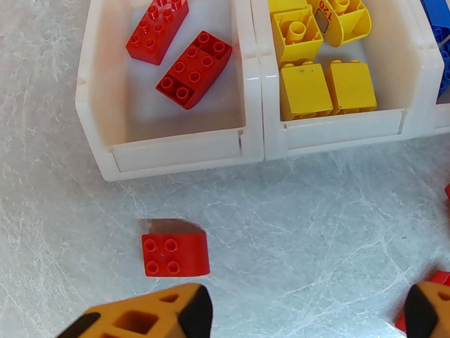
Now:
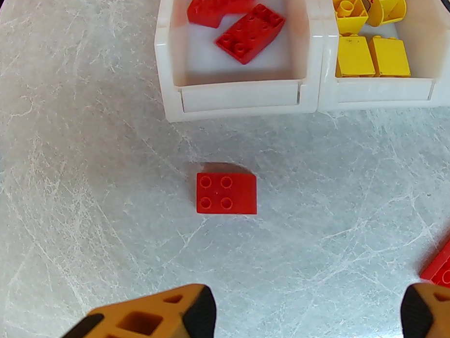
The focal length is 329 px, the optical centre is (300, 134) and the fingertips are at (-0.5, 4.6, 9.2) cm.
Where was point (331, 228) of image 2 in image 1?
[292, 283]
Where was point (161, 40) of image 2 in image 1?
[81, 99]
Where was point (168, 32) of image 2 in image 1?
[89, 89]
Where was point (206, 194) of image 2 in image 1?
[152, 258]
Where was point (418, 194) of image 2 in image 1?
[390, 238]
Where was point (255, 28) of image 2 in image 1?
[197, 66]
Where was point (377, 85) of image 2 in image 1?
[334, 124]
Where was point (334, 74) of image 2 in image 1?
[279, 119]
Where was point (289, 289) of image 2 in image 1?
out of view
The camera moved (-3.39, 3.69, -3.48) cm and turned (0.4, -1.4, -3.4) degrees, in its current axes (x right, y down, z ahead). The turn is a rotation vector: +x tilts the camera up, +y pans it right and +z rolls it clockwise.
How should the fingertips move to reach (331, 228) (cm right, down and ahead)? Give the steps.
Same point in image 1: (292, 283)
Lens distortion: too large to triangulate
Estimated depth ≈ 26.8 cm
Right of the camera ≈ 2.7 cm
Down from the camera ≈ 7.9 cm
Offset = (right, down, depth) − fingertips = (2.7, 7.9, 26.8) − (-0.5, 4.6, 9.2) = (3.2, 3.3, 17.6) cm
Between the fingers? no
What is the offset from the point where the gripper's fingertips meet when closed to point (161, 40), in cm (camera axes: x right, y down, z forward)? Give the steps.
Same point in image 1: (81, 99)
Lens distortion: too large to triangulate
Estimated depth ≈ 20.5 cm
Right of the camera ≈ -9.7 cm
Down from the camera ≈ -6.5 cm
Offset = (right, down, depth) − fingertips = (-9.7, -6.5, 20.5) − (-0.5, 4.6, 9.2) = (-9.2, -11.1, 11.3) cm
Between the fingers? no
